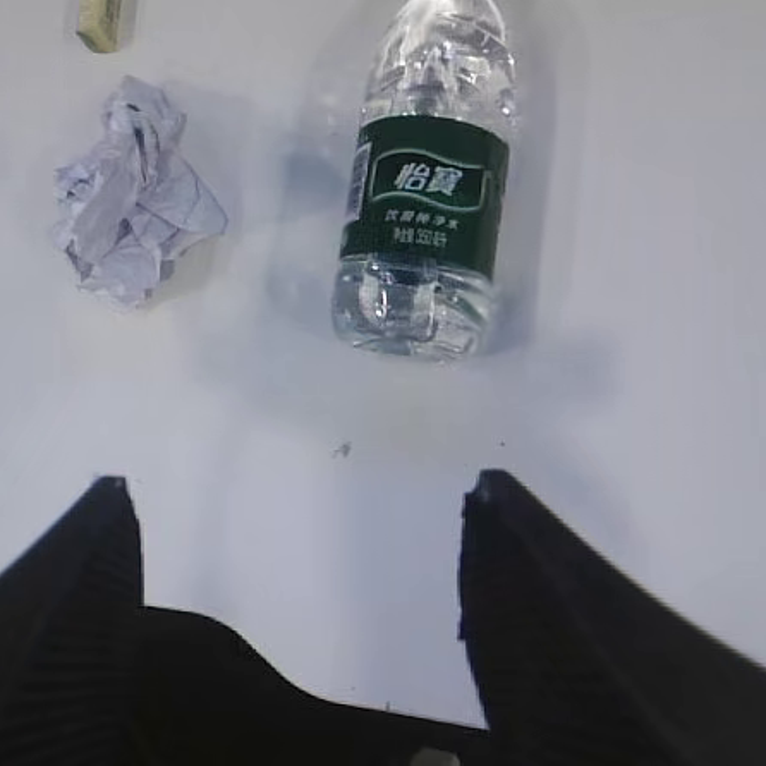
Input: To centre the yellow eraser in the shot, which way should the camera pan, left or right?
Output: Left
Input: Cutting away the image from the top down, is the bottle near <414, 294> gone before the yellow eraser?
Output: No
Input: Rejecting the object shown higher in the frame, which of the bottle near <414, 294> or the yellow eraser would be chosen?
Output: The bottle
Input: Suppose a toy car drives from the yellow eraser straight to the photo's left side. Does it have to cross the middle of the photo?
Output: No
